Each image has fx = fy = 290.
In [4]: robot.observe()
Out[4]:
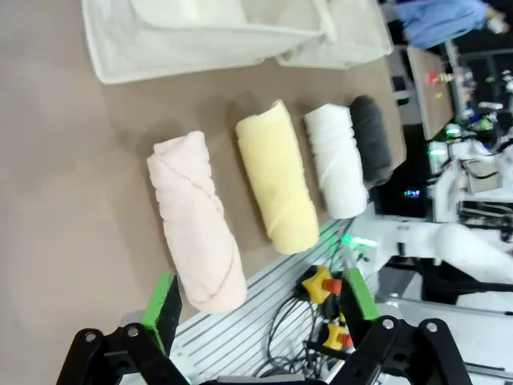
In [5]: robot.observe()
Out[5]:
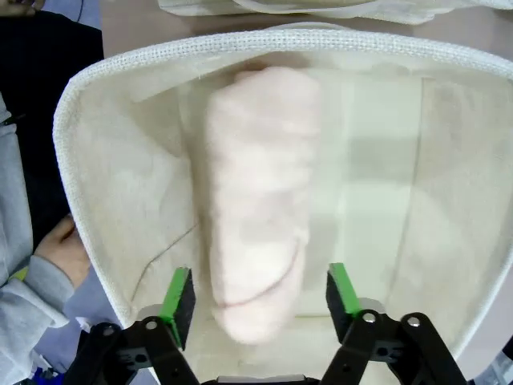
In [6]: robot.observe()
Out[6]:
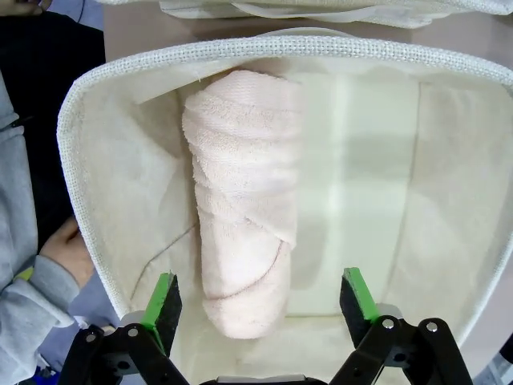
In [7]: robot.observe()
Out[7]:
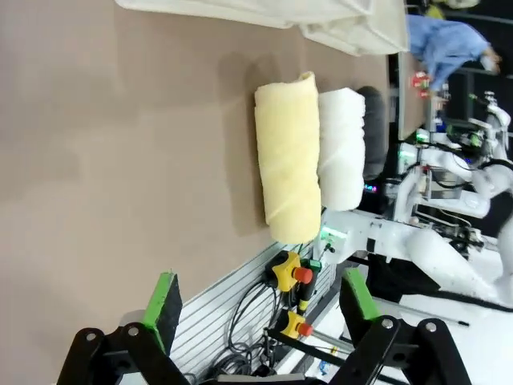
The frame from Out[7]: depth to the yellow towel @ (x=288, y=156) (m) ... 0.341
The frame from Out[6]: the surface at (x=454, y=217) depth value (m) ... 0.175
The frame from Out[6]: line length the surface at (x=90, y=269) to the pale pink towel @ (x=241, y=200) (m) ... 0.270
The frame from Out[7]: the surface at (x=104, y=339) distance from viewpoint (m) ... 0.085
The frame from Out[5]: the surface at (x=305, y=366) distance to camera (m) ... 0.255
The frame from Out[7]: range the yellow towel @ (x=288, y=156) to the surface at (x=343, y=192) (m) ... 0.188
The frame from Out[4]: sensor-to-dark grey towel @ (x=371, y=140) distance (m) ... 0.608
